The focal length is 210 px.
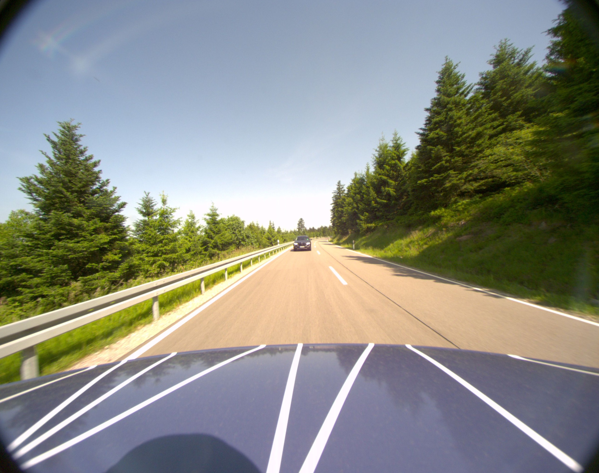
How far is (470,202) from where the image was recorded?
586 inches

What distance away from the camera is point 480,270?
28.4 feet

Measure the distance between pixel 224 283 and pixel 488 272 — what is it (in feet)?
34.0

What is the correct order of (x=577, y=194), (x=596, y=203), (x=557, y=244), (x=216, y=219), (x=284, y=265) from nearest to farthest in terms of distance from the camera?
(x=596, y=203), (x=577, y=194), (x=557, y=244), (x=284, y=265), (x=216, y=219)

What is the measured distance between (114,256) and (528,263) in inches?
713

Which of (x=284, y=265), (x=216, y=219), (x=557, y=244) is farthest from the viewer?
(x=216, y=219)

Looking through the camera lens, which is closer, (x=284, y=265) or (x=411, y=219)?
(x=284, y=265)

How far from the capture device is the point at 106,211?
11.6m

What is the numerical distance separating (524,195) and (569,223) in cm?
287

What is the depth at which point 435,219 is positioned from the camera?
52.4 ft

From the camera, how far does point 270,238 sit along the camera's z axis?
49945mm

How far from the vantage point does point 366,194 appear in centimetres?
3174

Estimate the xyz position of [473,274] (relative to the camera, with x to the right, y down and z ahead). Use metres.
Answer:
(7.21, 1.46, 8.76)

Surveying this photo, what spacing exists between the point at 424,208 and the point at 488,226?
1166 centimetres

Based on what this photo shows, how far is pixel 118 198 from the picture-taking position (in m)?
12.5

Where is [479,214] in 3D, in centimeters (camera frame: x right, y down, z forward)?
(988, -134, 1160)

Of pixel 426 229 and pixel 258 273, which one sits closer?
pixel 258 273

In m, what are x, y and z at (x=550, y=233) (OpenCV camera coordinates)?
(9.16, -0.19, 7.73)

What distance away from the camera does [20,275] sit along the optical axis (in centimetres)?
886

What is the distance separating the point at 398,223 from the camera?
23979mm

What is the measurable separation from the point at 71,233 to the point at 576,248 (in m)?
19.5

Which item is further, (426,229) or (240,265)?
(426,229)

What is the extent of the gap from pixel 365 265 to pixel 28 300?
14.5 meters
